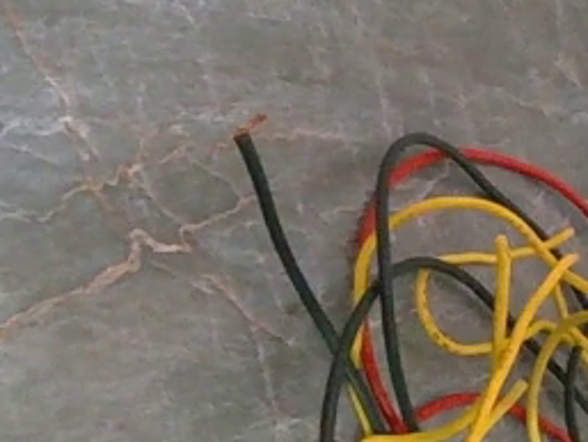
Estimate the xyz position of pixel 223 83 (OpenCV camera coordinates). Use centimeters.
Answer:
(-1.7, -3.4, 22.7)

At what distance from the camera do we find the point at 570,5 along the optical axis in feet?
1.096

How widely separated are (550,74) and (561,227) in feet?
0.190

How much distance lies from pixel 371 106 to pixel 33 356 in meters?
0.117

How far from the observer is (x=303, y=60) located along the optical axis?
0.802 feet

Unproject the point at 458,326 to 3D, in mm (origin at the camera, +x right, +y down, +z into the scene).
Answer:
(47, 30, 255)

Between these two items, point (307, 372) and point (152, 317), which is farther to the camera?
point (307, 372)

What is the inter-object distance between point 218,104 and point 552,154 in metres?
0.133

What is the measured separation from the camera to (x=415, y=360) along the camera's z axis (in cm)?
24.2

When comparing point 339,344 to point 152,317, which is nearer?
point 152,317

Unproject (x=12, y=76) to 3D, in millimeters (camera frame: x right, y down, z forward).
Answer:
(-57, -30, 196)

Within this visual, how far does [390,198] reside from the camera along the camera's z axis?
25.2 centimetres

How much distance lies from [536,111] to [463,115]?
39 millimetres

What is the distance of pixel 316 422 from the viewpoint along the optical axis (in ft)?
0.718

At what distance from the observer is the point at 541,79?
310 mm

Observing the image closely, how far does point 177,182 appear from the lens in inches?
8.37

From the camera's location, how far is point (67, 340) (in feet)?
0.621

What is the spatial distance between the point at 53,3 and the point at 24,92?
2.3 cm

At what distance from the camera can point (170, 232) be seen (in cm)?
20.9

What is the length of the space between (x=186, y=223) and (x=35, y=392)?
1.96 inches
